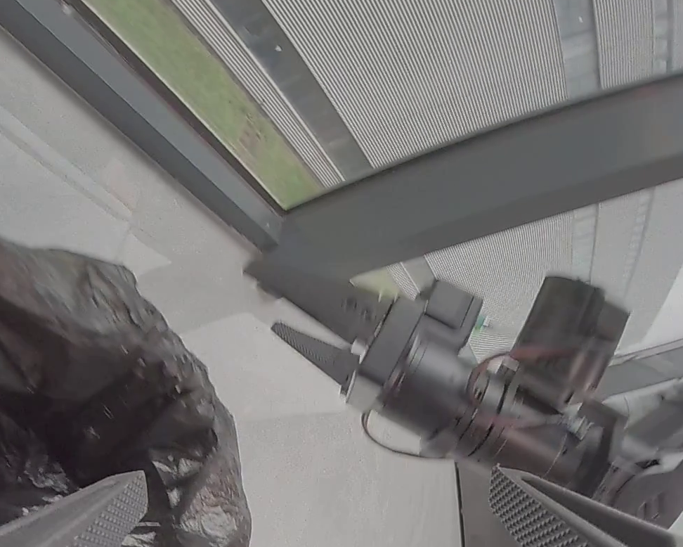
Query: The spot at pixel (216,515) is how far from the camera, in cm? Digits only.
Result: 15.8
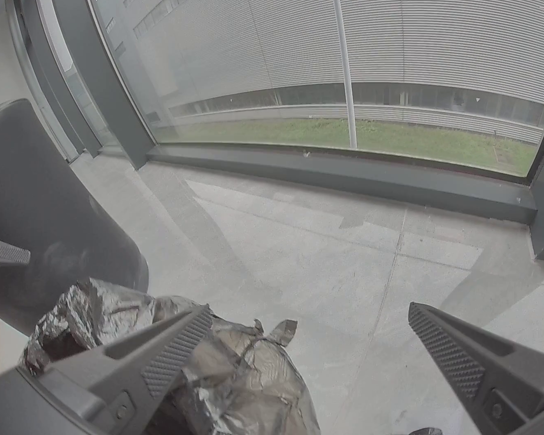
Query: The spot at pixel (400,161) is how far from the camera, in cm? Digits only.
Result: 36.5
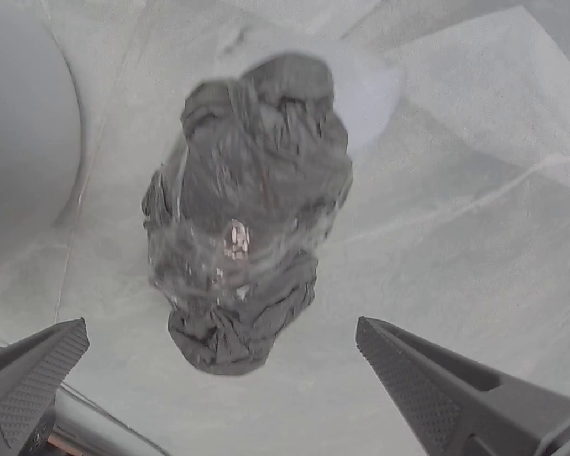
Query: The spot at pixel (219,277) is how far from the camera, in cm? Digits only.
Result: 10.3
